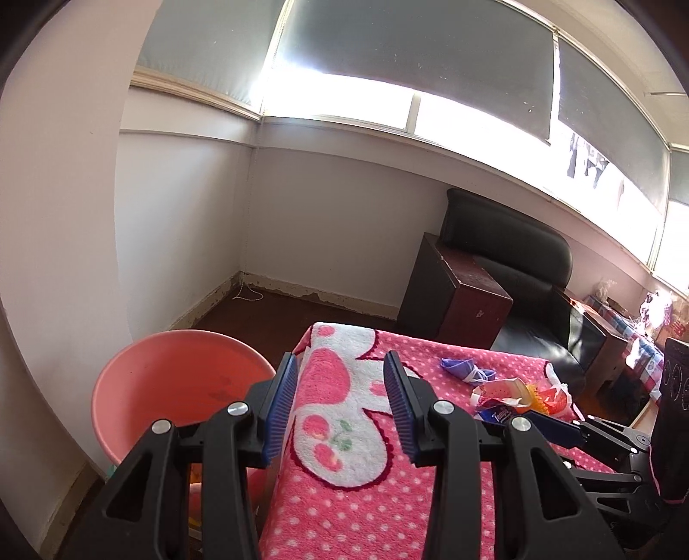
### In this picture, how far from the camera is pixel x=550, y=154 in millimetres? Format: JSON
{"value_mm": 1031}

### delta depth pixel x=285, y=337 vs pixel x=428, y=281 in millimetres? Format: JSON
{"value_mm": 215}

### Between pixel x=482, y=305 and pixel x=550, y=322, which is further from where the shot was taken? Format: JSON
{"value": "pixel x=550, y=322"}

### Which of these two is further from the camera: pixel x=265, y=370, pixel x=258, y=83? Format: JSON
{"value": "pixel x=258, y=83"}

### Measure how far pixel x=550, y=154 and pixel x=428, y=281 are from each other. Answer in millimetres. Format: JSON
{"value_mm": 1167}

